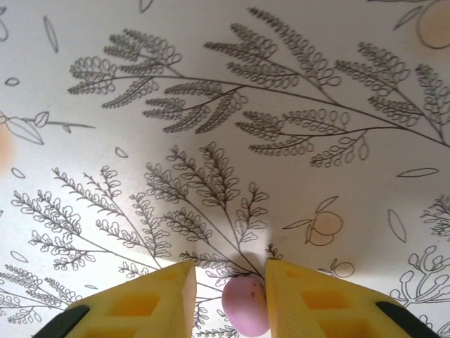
For the fingers to point straight at the earbud located at (x=245, y=307), how much horizontal and vertical travel is needed? I need it in meters.
0.005 m to the right / 0.009 m down
Work out how far the earbud located at (x=245, y=307) is from the camera's viewpoint. I need it in meters.
About 0.092 m
